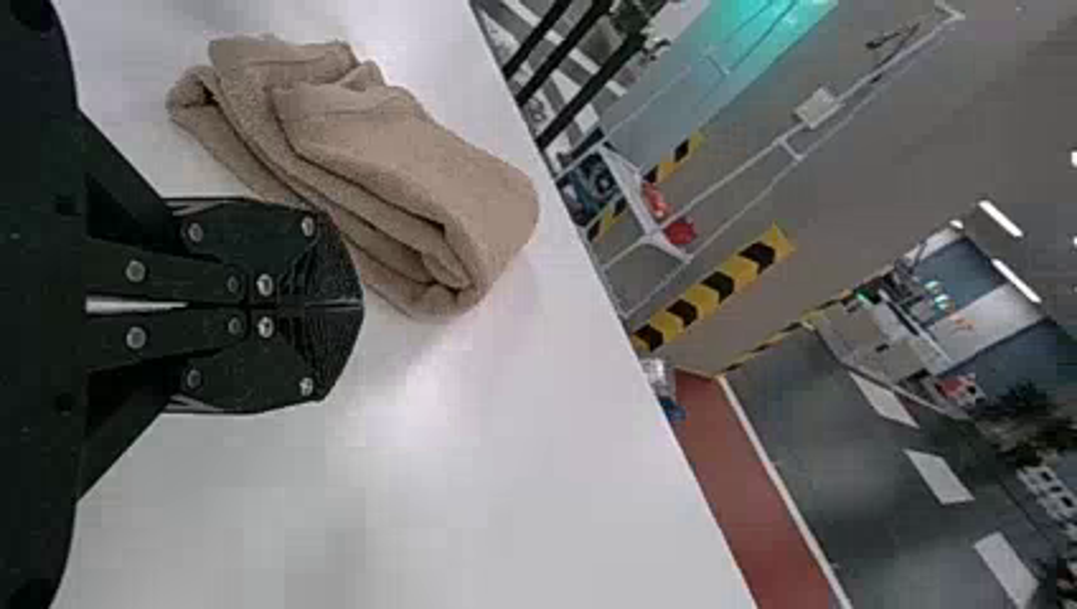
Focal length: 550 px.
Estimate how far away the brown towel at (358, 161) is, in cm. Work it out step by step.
True size ≈ 20.7 cm
Endpoints: (211, 47), (498, 270)
Size in the image = √((498 − 211)² + (270 − 47)²) = 363 px
Depth = focal length × true size ÷ size in the image = 550 × 20.7 ÷ 363 = 31.4 cm
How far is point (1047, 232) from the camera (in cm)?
714.3
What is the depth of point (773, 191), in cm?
211.7
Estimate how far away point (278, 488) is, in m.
0.224
